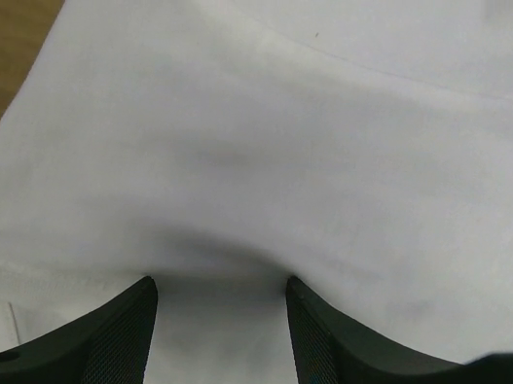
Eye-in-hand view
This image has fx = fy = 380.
(1) What's the depth to the white cloth at column 218, row 148? Round it.
Solution: The estimated depth of the white cloth at column 218, row 148 from the camera is 13 cm.
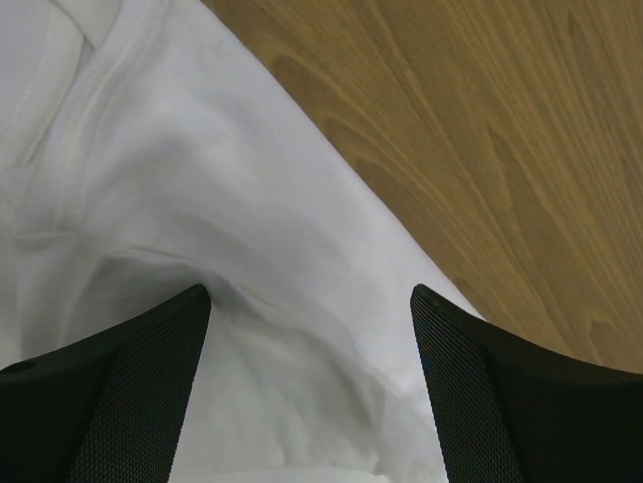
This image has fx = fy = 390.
(2) What's the depth to the white cloth at column 177, row 173? Round it.
Solution: The estimated depth of the white cloth at column 177, row 173 from the camera is 14 cm.
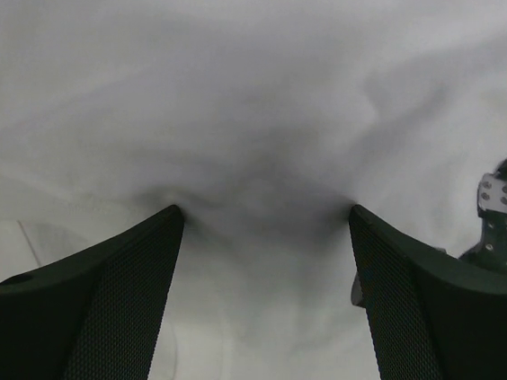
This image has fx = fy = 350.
(3) What's the depth to the white cloth at column 261, row 90? Round it.
Solution: The estimated depth of the white cloth at column 261, row 90 from the camera is 14 cm.
